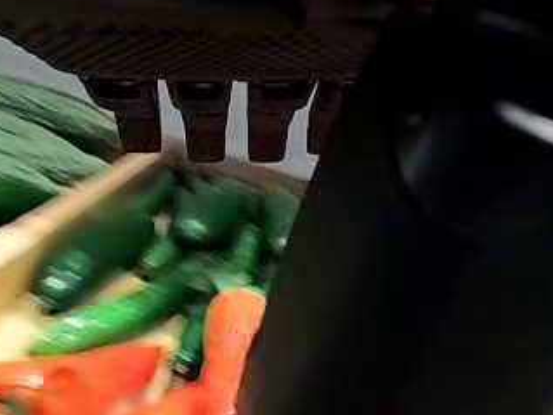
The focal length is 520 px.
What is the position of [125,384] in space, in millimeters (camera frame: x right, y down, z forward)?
(-69, 82, 238)

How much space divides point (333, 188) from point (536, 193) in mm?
21

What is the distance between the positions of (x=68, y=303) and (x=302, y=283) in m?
0.296

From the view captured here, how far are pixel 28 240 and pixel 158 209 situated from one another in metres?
0.185

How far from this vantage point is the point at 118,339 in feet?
0.977

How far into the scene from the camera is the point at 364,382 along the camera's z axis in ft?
0.205

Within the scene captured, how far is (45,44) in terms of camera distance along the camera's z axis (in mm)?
75

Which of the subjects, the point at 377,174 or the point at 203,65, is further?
the point at 203,65

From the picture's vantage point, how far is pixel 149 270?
402 mm

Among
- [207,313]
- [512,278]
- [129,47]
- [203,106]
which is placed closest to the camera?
[512,278]

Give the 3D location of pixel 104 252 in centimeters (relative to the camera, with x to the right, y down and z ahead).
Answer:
(-12.3, 3.3, 36.9)

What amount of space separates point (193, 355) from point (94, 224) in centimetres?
14.1

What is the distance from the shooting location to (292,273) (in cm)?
7.0

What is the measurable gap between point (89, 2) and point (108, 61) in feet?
0.076

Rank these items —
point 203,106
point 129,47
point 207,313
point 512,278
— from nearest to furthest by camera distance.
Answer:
point 512,278 → point 129,47 → point 203,106 → point 207,313

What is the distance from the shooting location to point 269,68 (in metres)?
0.083

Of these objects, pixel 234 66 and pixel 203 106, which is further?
pixel 203 106

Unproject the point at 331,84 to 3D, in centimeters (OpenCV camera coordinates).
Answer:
(1.2, -2.6, 11.3)

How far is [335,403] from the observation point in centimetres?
6.5

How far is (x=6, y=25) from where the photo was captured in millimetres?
67

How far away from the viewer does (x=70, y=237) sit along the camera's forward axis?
1.180ft

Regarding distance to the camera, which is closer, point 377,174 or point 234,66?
point 377,174
